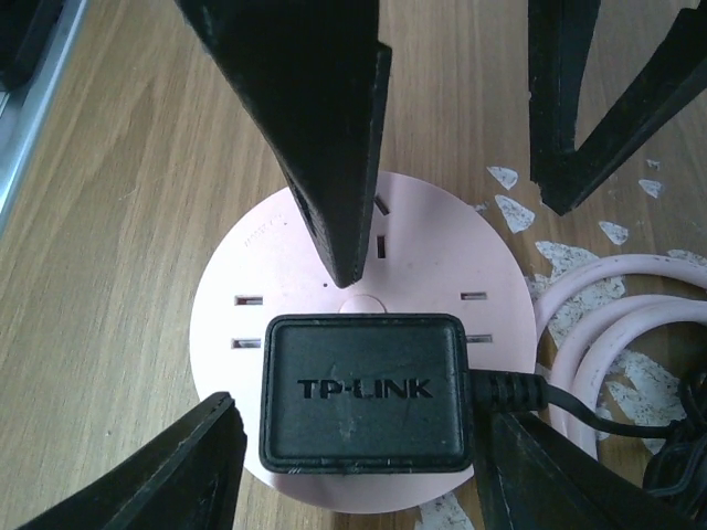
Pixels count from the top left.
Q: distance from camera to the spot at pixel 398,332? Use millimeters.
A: The spot at pixel 398,332 sits about 75 millimeters away.
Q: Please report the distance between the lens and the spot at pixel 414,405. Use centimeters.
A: I'd estimate 7.1 centimeters.
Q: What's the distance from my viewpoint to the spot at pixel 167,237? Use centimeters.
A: 16.6 centimeters.
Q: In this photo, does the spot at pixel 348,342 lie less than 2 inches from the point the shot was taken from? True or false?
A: false
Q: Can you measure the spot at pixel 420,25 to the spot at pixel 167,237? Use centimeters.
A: It's about 14.9 centimeters.
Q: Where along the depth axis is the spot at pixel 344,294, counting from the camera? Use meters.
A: Estimated at 0.127 meters.
